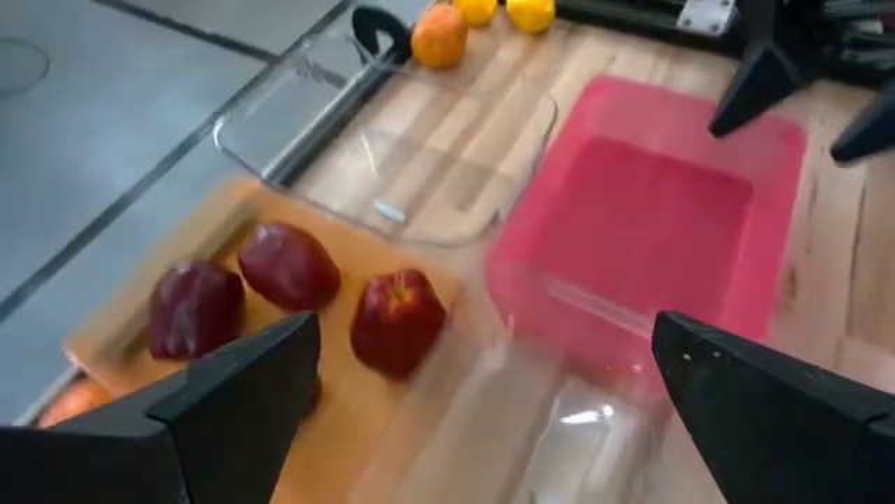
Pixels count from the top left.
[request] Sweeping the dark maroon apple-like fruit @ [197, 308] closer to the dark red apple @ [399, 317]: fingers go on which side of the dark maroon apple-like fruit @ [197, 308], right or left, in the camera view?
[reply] Left
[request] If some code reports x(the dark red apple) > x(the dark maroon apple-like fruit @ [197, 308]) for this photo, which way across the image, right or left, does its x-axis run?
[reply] Right
